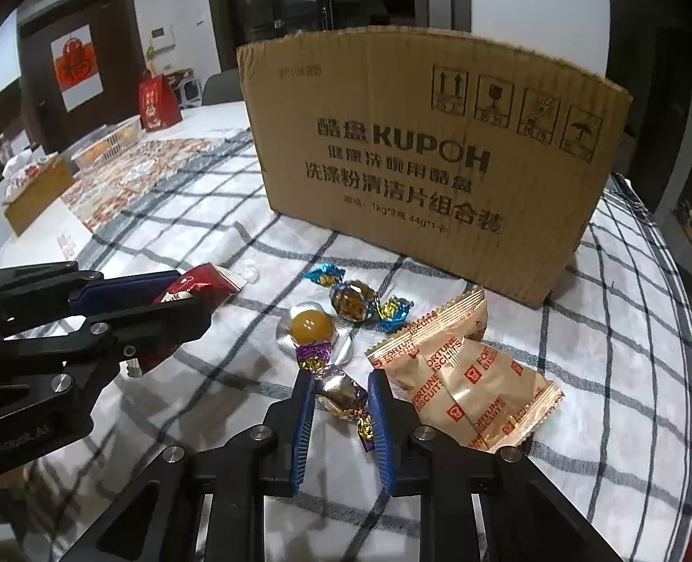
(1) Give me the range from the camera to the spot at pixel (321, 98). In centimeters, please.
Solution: 14.7 cm.
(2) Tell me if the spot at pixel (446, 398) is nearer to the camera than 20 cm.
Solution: Yes.
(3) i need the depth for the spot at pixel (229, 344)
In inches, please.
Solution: 6.6 in.
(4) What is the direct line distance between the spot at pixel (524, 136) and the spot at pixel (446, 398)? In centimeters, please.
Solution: 12.4 cm.
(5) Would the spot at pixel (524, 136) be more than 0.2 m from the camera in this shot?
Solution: No.
